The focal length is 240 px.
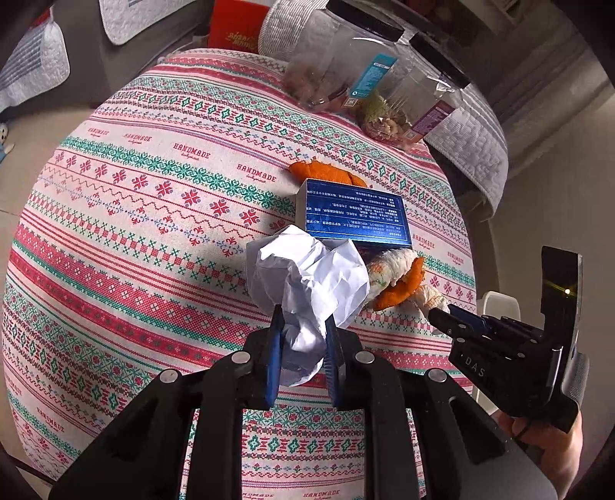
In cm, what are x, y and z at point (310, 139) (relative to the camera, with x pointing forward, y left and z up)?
(24.7, -0.9, 13.1)

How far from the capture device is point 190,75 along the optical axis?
0.220m

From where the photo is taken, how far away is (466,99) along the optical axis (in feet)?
0.920

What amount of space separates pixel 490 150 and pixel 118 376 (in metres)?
0.624

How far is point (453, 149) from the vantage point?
1.163ft

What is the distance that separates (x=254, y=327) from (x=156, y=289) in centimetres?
8.6

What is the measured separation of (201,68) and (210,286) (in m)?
0.292

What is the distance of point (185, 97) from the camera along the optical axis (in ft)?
0.683

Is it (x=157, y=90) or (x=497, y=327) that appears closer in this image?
(x=497, y=327)

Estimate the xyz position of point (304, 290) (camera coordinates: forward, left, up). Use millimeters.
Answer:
(98, -1, -15)

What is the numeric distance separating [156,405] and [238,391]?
0.028 m

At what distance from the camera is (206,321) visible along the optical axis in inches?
6.64

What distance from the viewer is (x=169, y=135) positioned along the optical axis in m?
0.193

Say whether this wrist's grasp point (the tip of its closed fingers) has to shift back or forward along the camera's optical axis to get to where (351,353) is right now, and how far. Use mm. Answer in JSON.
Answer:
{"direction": "back", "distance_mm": 47}

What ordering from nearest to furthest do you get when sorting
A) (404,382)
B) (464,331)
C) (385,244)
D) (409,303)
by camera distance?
(404,382)
(464,331)
(385,244)
(409,303)

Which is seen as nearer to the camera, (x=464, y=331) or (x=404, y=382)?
(x=404, y=382)

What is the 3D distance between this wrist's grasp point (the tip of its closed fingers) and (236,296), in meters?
0.074

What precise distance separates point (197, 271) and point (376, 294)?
0.492 feet

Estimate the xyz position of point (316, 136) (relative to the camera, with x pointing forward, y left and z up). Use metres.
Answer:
(0.256, -0.016, 0.140)

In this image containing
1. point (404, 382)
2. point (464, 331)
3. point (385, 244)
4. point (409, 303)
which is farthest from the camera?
point (409, 303)

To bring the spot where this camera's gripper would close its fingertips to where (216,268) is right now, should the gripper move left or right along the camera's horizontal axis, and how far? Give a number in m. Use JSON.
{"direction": "left", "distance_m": 0.070}

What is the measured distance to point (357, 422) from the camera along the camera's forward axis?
18.2cm

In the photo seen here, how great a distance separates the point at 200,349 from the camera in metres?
0.161

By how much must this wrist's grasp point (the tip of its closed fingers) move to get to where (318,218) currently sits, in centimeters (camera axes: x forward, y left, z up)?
(5.0, -1.3, 6.2)

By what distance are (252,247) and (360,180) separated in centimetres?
15.6

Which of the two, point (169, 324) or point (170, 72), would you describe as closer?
point (169, 324)

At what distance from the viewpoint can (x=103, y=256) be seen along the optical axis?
0.148 meters
